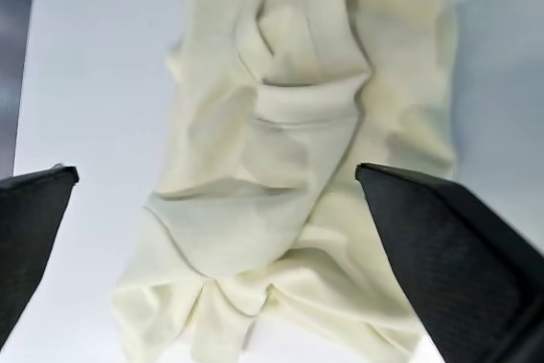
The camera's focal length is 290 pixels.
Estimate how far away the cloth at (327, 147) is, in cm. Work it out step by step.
Actual size ~ 17.6 cm
Edges: (170, 145), (452, 150)
Apparent size = sqrt((452 - 170)**2 + (150 - 145)**2) = 282 px
Depth = focal length * actual size / apparent size = 290 * 17.6 / 282 = 18.1 cm
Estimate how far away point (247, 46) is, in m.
0.193
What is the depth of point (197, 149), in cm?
20.6
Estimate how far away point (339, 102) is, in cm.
13.4
